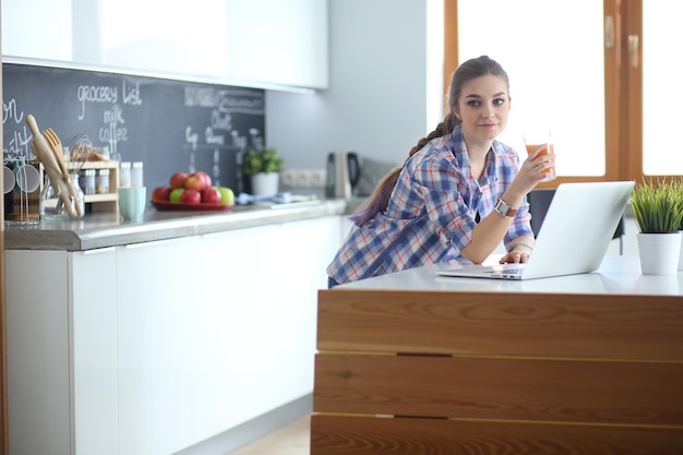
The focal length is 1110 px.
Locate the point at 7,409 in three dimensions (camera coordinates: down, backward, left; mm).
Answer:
(503, -3070, 923)

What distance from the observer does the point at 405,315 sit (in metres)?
2.25

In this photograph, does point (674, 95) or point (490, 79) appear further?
point (674, 95)

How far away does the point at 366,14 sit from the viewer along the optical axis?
510 cm

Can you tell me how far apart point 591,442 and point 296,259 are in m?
2.30

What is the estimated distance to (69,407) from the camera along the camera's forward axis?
306 cm

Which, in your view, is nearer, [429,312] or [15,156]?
[429,312]

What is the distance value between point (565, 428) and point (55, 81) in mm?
2342

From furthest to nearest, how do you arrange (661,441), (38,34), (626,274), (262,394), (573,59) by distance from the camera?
(573,59) → (262,394) → (38,34) → (626,274) → (661,441)

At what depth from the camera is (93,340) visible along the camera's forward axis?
3133 mm

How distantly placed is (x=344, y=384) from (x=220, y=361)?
5.48ft

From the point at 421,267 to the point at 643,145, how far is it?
2.44 m

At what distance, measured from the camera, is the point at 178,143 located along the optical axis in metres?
4.61

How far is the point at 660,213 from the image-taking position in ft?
8.57

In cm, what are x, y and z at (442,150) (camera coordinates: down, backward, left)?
(-20, -292, -27)

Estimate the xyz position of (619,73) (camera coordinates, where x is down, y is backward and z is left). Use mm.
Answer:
(-676, -4887, -1220)

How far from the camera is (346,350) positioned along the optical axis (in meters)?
2.28

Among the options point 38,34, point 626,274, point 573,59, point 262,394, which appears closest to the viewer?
point 626,274

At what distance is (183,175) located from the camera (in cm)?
424

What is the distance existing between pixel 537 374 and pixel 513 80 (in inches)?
119

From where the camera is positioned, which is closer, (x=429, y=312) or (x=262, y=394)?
(x=429, y=312)

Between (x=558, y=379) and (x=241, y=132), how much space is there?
3.12 metres

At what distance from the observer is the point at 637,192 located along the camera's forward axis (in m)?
2.60
